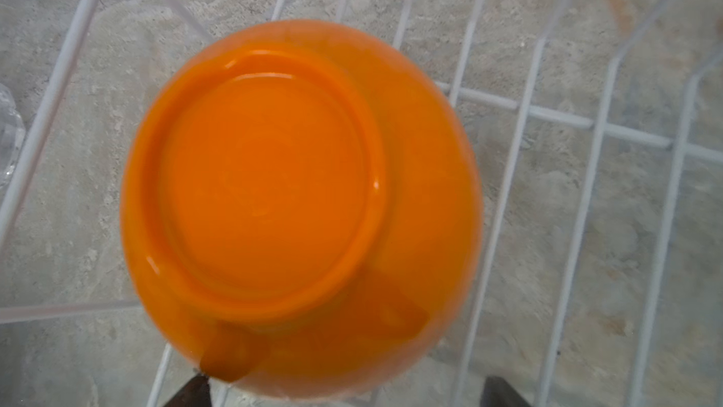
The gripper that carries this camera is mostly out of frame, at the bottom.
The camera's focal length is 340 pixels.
- Gripper frame: the orange bowl @ (301, 190)'s up/down offset from the tool axis? Use cm. A rough figure will do.
- up 6 centimetres
